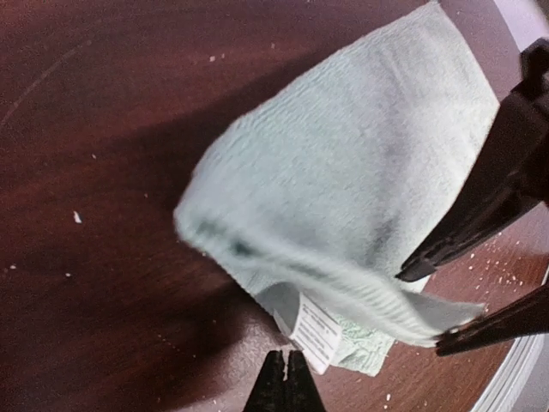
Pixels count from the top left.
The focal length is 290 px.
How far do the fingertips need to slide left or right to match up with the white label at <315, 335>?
Right 11 mm.

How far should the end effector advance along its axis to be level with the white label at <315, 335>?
8 mm.

